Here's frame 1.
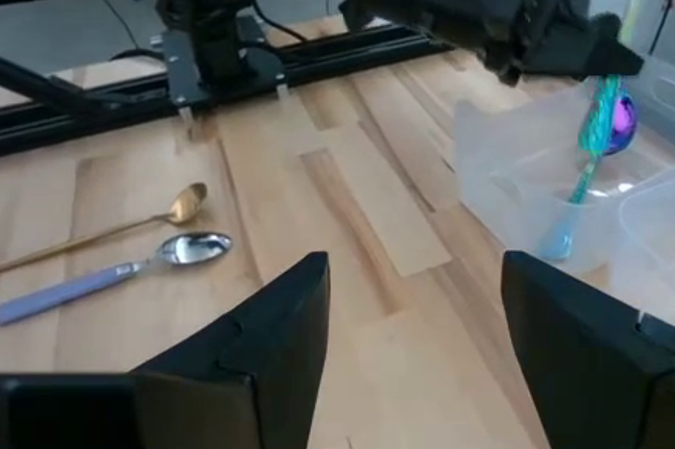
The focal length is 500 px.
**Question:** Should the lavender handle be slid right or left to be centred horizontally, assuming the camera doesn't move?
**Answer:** right

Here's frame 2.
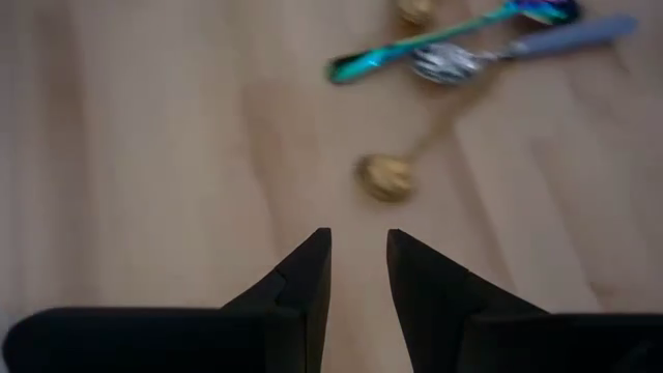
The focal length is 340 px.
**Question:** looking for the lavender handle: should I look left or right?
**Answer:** right

